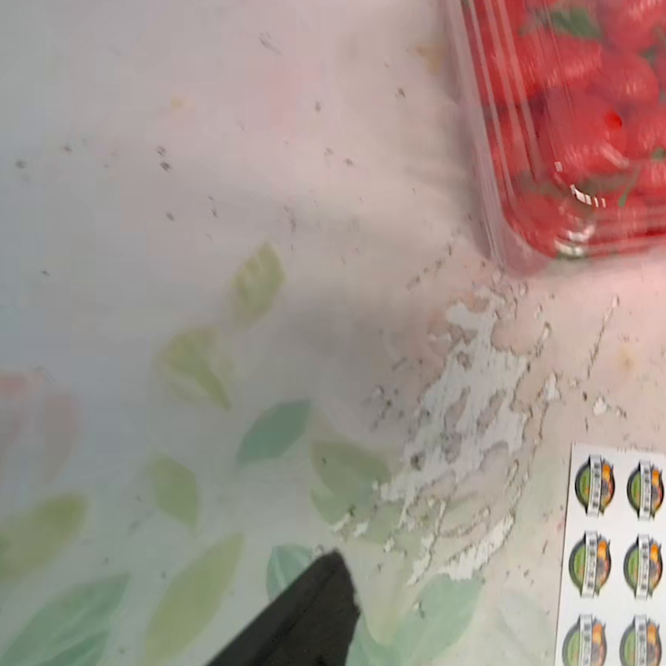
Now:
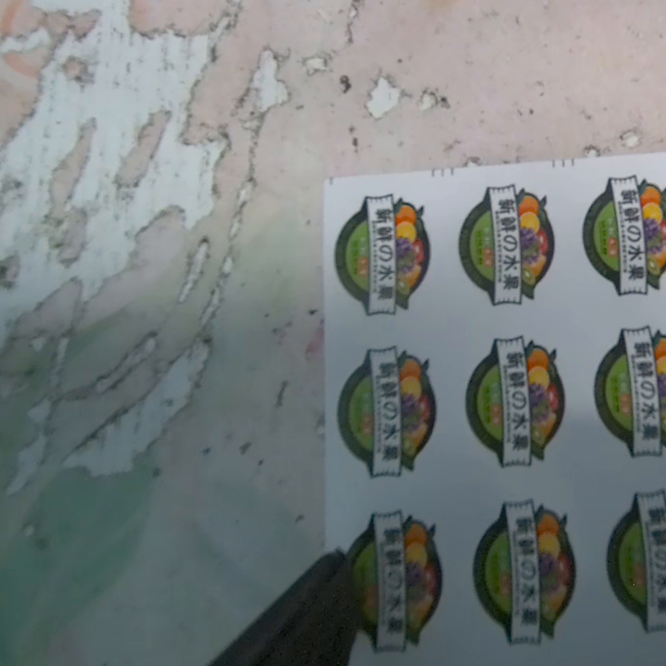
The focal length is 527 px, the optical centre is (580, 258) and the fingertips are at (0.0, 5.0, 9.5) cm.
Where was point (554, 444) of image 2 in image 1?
[657, 590]
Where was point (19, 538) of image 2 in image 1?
[411, 610]
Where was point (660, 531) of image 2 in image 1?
out of view
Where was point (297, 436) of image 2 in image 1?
[550, 571]
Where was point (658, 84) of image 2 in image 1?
out of view
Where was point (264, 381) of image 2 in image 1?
[537, 539]
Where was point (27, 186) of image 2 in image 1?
[433, 416]
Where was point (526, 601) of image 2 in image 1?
[640, 665]
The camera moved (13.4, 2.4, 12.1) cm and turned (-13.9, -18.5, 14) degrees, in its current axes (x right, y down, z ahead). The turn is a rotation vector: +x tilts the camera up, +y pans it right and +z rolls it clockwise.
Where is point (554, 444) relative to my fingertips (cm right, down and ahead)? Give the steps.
In image 1: (657, 590)
Lens distortion: small
Corrected for the turn = (657, 590) rotated by (13.9, 18.5, -14) degrees = (892, 413)
Disparity in x = 892 - 554 = 338 px
Pixels from centre = 892 - 580 = 312 px
Depth = (focal length * move right - pixels from centre * move ahead) / disparity = (527 * 13.4 - 312 * 12.1) / 338 = (7061.8 - 3775.2) / 338 = 3286.6 / 338 = 9.7 cm
Right of the camera ~ -0.5 cm
Down from the camera ~ 3.2 cm
From the fingertips = (right, down, depth) - fingertips = (-0.5, 3.2, 9.7) - (0.0, 5.0, 9.5) = (-0.5, -1.8, 0.2) cm
Between the fingers? maybe
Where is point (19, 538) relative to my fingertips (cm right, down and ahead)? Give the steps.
In image 1: (411, 610)
Lens distortion: small
Corrected for the turn = (411, 610) rotated by (13.9, 18.5, -14) degrees = (657, 449)
Disparity in x = 657 - 19 = 638 px
Pixels from centre = 657 - 580 = 77 px
Depth = (focal length * move right - pixels from centre * move ahead) / disparity = (527 * 13.4 - 77 * 12.1) / 638 = (7061.8 - 931.7) / 638 = 6130.1 / 638 = 9.6 cm
Right of the camera ~ -10.3 cm
Down from the camera ~ 4.8 cm
From the fingertips = (right, down, depth) - fingertips = (-10.3, 4.8, 9.6) - (0.0, 5.0, 9.5) = (-10.3, -0.2, 0.1) cm
Between the fingers? no
